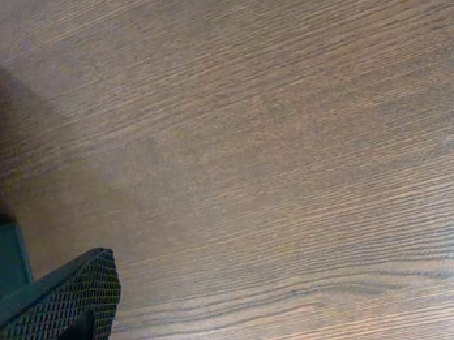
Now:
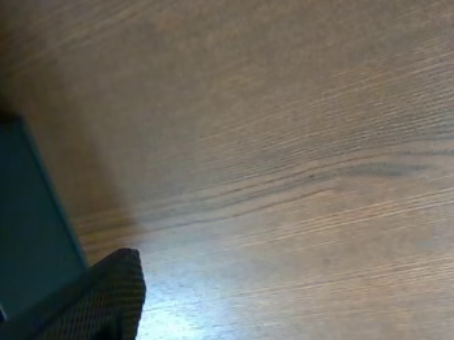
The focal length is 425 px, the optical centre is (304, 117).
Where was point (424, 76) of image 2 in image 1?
[399, 202]
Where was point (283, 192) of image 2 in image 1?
[266, 306]
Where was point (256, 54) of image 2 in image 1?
[247, 173]
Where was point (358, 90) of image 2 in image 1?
[339, 211]
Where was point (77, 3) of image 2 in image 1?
[86, 117]
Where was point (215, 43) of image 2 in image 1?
[211, 161]
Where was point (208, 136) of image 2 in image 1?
[196, 247]
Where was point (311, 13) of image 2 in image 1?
[299, 141]
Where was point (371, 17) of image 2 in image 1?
[352, 147]
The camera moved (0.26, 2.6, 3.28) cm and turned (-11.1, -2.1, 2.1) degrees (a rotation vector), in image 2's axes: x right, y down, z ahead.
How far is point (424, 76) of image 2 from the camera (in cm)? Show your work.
Same point in image 1: (399, 202)
Lens distortion: small
With the camera's turn undone = (399, 202) rotated by (11.1, 2.1, -2.1) degrees = (415, 115)
Disparity in y = 115 - 76 = 39 px
Pixels from centre = 115 - 117 = -2 px
Depth = (focal length * move down - pixels from centre * move ahead) / disparity = (425 * 2.6 - (-2) * 3.28) / 39 = (1105 - (-6.56)) / 39 = 1111.56 / 39 = 28.5 cm
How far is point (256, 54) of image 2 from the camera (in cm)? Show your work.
Same point in image 1: (247, 173)
Lens distortion: small
With the camera's turn undone = (247, 173) rotated by (11.1, 2.1, -2.1) degrees = (264, 92)
Disparity in y = 92 - 54 = 38 px
Pixels from centre = 92 - 117 = -25 px
Depth = (focal length * move down - pixels from centre * move ahead) / disparity = (425 * 2.6 - (-25) * 3.28) / 38 = (1105 - (-82)) / 38 = 1187 / 38 = 31.2 cm
